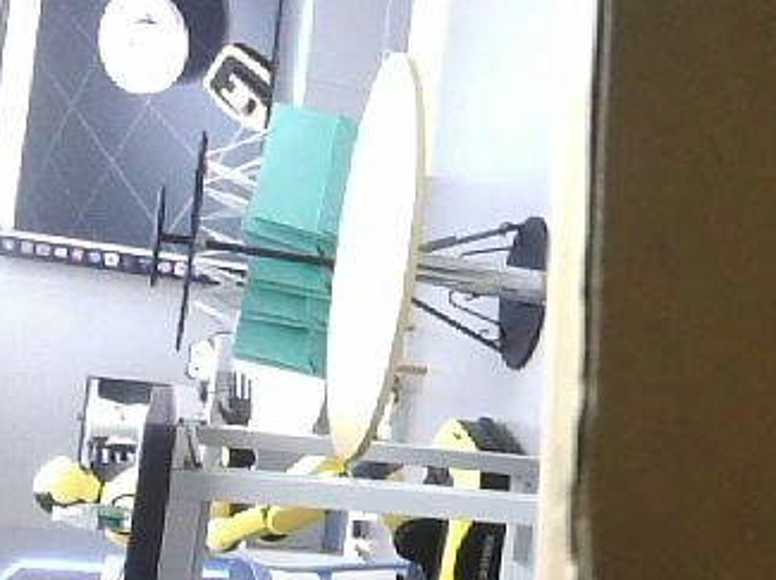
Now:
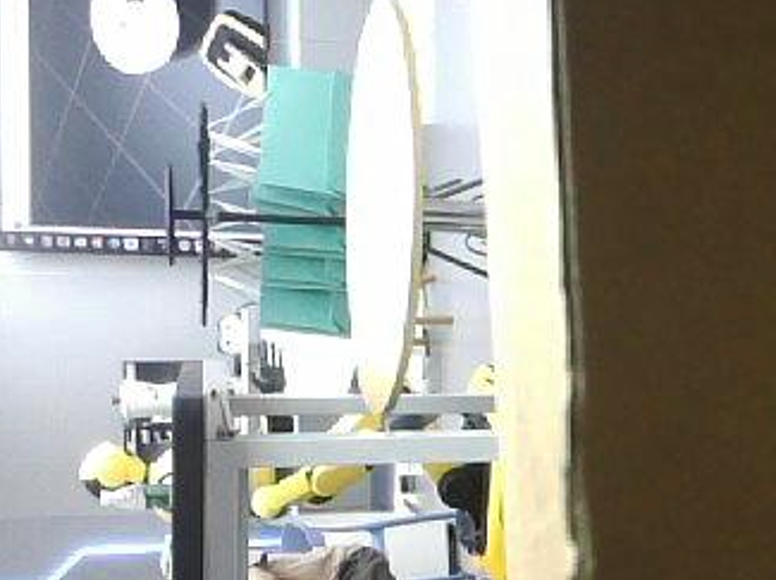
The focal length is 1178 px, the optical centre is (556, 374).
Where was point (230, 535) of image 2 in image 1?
[184, 564]
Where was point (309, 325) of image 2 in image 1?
[282, 361]
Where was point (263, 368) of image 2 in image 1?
[231, 399]
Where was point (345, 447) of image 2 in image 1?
[306, 489]
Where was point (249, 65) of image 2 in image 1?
[252, 98]
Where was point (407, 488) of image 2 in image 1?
[359, 533]
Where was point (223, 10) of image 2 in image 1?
[232, 42]
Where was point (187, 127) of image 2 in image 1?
[184, 152]
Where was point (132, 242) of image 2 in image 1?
[113, 258]
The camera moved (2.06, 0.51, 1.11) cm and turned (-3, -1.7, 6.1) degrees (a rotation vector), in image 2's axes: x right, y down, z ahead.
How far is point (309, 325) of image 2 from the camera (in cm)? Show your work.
Same point in image 1: (282, 361)
Lens distortion: small
Corrected for the turn = (282, 361) rotated by (3, 1.7, -6.1) degrees = (315, 327)
Parallax in x = 315 - 309 = 6 px, too small to triangulate
Estimated depth ~ 340.5 cm
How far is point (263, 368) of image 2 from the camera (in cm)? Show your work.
Same point in image 1: (231, 399)
Lens distortion: small
Corrected for the turn = (231, 399) rotated by (3, 1.7, -6.1) degrees = (270, 370)
Parallax in x = 270 - 263 = 7 px, too small to triangulate
Estimated depth ~ 355.8 cm
